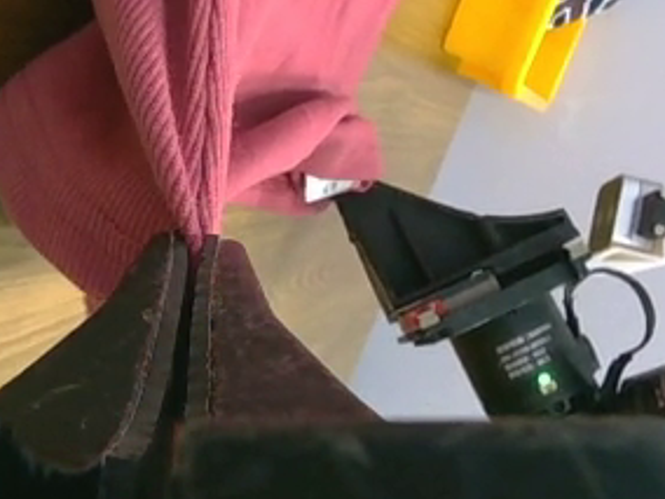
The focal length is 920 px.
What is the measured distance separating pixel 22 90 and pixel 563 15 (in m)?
0.624

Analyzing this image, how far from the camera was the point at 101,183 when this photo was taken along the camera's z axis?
185 millimetres

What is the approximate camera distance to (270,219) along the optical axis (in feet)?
1.525

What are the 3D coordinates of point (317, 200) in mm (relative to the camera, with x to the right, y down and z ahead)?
(-9, -26, 475)

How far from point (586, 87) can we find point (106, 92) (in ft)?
2.384

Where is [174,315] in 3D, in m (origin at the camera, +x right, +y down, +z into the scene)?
(-0.019, 0.008, 0.108)

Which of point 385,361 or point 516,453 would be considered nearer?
point 516,453

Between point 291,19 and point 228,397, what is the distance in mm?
285

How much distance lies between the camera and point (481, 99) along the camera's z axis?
876mm

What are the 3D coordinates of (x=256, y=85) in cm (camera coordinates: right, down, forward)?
(-2.9, -6.3, 34.4)

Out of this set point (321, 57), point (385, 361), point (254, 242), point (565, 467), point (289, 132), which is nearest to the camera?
point (565, 467)

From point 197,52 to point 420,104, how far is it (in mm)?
514

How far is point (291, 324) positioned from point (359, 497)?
0.565 m

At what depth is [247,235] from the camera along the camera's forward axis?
1.451 ft

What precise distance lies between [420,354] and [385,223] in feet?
1.510

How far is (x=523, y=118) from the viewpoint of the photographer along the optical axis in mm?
867

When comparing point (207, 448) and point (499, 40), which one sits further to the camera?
point (499, 40)

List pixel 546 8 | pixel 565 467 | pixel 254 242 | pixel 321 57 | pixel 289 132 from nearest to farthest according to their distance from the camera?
pixel 565 467 → pixel 289 132 → pixel 321 57 → pixel 254 242 → pixel 546 8

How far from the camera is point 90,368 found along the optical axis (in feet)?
0.294

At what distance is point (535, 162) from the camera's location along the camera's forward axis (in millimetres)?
870

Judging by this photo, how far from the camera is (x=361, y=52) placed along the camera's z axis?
1.412 feet

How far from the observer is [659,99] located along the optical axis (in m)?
0.835

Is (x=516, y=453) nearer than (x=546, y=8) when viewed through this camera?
Yes
